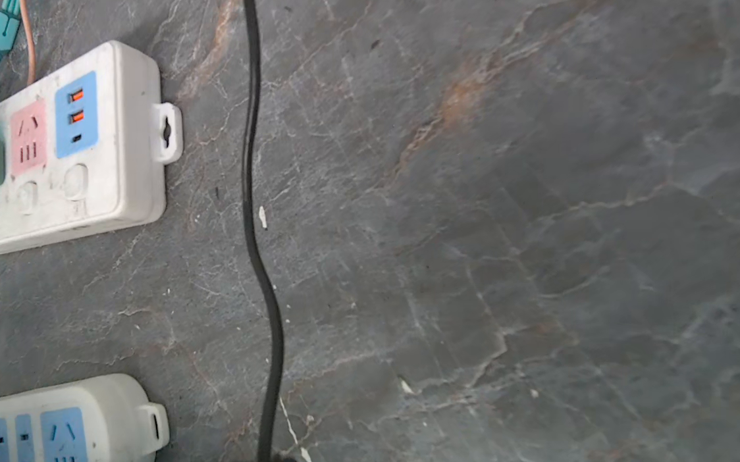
Q: Quick one: depth of the small white power strip located at (x=52, y=441)?
A: 7.0 inches
Q: How far away from the viewer does point (x=247, y=458) sit?
A: 7.0 inches
Q: Distance of point (x=229, y=439) from the lens?
A: 7.1 inches
Q: How far are the small white power strip located at (x=52, y=441) and point (x=274, y=141) from each other?
A: 6.6 inches
Q: Depth estimate for point (x=250, y=330), please.
A: 7.1 inches
Q: Is point (x=274, y=141) in excess of 20 inches from the lens? (yes/no)
A: No
Q: From the camera's viewpoint, is point (x=669, y=190) closer in than point (x=185, y=414)? (yes/no)
A: Yes
Q: How far into the scene is point (x=162, y=192), counting from the camera?
A: 7.6 inches
